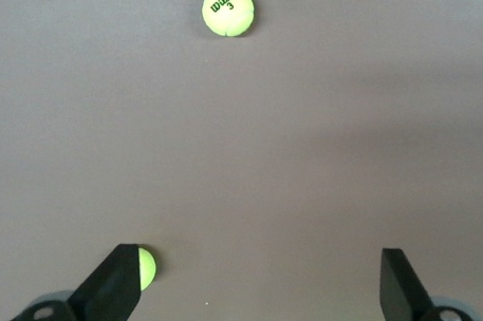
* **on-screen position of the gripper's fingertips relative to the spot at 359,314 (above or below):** Above.
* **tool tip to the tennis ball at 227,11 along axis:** 38.0 centimeters.
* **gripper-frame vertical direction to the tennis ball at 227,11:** Up.
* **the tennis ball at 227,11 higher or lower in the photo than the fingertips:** Higher.
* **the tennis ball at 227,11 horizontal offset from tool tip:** Left 6.6 centimeters.
